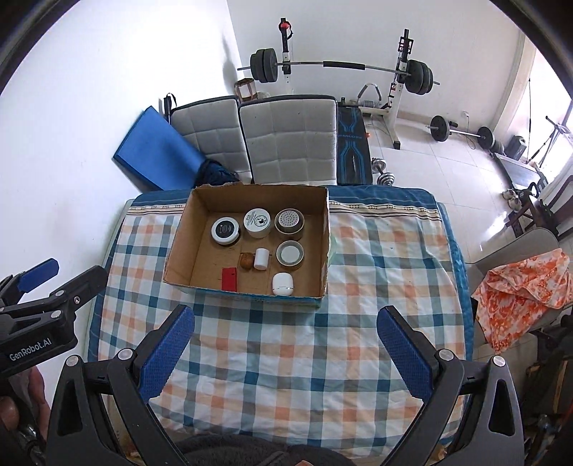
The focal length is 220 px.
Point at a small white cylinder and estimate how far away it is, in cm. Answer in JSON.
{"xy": [261, 254], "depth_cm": 50.5}
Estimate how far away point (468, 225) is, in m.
1.269
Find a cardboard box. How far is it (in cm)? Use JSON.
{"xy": [196, 262], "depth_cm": 53.3}
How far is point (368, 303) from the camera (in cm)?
45.1
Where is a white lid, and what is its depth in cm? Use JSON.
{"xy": [225, 230], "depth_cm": 53.5}
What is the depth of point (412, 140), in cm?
171.0
